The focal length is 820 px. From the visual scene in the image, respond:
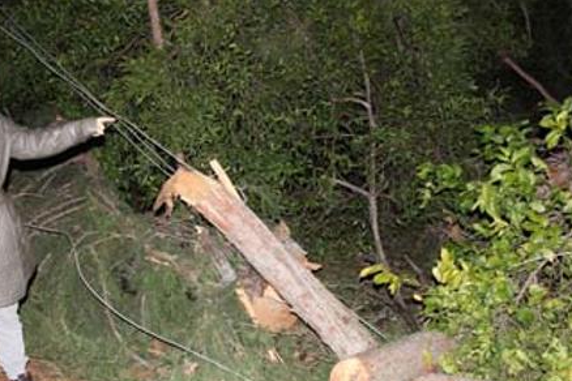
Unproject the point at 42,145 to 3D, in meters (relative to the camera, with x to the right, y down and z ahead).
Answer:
(-1.27, -0.24, 4.22)

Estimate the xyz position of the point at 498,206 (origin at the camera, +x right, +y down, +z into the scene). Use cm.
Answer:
(110, 9, 436)

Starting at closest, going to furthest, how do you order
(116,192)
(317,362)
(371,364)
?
(371,364) → (317,362) → (116,192)

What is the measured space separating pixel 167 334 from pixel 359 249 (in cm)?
180

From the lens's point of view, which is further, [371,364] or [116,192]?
[116,192]

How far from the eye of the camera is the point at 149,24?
17.9 feet

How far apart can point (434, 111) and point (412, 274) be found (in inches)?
57.4

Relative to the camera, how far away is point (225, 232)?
466cm

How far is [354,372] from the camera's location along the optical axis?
4.12 meters

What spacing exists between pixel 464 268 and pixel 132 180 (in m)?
2.69

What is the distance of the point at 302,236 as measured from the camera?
20.0ft

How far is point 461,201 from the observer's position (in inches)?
185

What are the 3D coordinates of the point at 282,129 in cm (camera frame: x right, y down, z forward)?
(-2, -39, 535)

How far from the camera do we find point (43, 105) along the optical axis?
6764mm

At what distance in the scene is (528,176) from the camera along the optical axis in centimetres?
425

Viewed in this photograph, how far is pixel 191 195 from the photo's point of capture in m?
4.66

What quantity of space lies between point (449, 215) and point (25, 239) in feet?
9.32

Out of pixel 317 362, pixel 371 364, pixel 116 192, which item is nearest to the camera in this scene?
pixel 371 364

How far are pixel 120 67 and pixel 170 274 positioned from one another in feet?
4.56

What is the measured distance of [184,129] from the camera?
16.4 feet

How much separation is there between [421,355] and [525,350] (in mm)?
519

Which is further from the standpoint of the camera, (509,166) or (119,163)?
(119,163)

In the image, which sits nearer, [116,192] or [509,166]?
[509,166]
